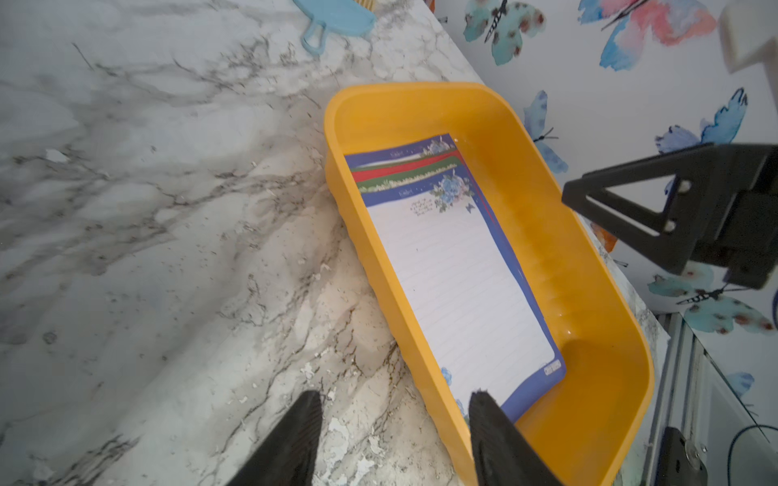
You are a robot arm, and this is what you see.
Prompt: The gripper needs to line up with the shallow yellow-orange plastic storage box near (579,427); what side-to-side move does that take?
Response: Estimate: 171 millimetres to the right.

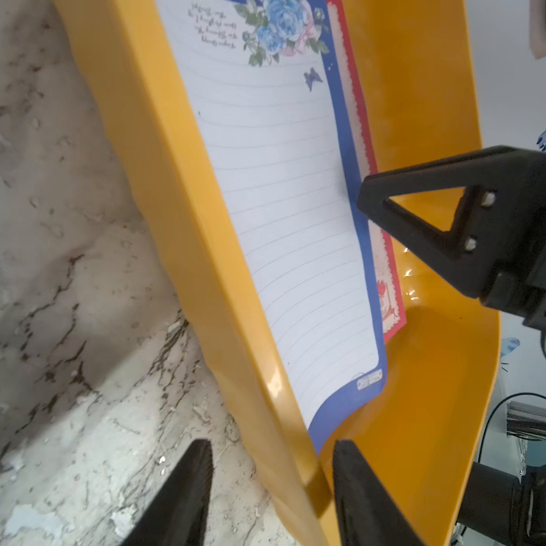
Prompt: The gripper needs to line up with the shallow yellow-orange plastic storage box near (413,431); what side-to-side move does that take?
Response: Estimate: 101 millimetres to the right.

